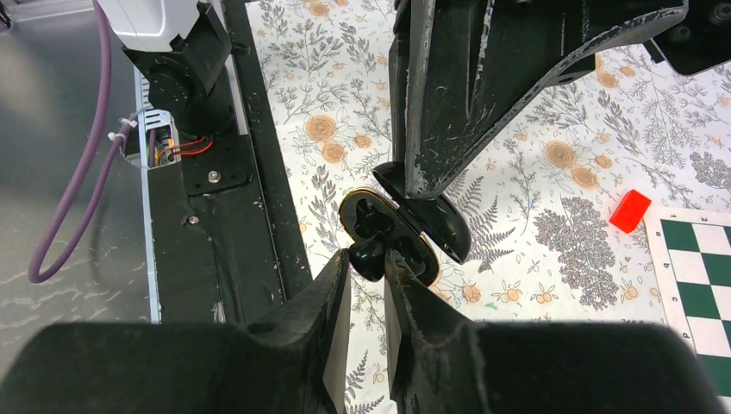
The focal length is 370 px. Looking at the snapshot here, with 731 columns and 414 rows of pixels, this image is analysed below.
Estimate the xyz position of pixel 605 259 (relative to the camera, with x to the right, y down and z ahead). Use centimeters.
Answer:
(26.4, 5.3, 41.2)

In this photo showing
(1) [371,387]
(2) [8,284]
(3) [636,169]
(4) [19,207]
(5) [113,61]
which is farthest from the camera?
(5) [113,61]

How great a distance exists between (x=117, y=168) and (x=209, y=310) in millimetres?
212

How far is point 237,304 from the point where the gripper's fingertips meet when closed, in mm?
273

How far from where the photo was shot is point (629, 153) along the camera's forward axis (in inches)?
18.66

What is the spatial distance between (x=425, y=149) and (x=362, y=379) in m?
0.283

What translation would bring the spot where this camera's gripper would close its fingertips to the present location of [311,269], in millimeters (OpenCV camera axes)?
(-61, 44, 252)

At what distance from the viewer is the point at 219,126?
0.439 metres

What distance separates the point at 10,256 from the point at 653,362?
0.536 meters

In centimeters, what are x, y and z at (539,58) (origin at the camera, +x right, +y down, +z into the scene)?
(6.2, -5.6, 13.4)

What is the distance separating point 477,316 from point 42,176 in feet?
1.683

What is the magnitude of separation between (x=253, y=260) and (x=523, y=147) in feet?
1.162

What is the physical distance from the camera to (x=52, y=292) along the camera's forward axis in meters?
0.372

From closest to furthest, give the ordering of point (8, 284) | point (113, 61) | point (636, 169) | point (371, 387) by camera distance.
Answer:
point (371, 387), point (8, 284), point (636, 169), point (113, 61)

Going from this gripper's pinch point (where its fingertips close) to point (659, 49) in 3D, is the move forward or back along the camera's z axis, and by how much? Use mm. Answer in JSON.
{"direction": "forward", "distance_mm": 32}

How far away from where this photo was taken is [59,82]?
1.594 ft

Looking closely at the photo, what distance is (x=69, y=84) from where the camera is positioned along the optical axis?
1.593ft

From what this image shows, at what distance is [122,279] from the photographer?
0.380 m

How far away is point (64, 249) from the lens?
0.369 metres

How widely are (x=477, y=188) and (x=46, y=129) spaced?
53.2 cm

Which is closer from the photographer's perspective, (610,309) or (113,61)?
(610,309)

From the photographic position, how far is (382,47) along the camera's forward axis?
21.03 inches

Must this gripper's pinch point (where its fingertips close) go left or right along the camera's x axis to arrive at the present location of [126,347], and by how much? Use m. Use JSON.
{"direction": "left", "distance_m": 0.021}

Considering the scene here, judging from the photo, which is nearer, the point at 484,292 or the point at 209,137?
the point at 484,292

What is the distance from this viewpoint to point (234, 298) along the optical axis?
377 millimetres

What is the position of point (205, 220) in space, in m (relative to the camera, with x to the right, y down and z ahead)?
(-0.180, 0.010, 0.410)

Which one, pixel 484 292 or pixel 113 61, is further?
pixel 113 61
